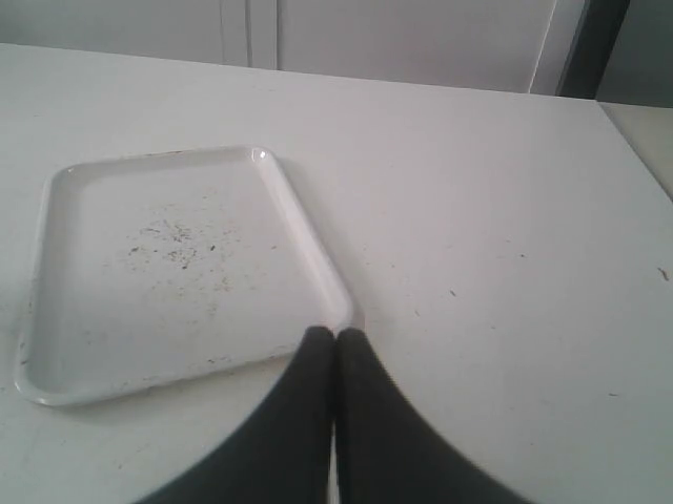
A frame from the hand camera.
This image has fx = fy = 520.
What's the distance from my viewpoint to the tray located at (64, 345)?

31.7 cm

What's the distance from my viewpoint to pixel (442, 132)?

57.3 cm

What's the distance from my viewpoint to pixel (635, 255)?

41.0 cm

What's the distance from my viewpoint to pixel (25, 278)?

36.3 cm

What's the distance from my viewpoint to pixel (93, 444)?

26.9 cm

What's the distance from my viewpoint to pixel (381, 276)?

38.0 cm

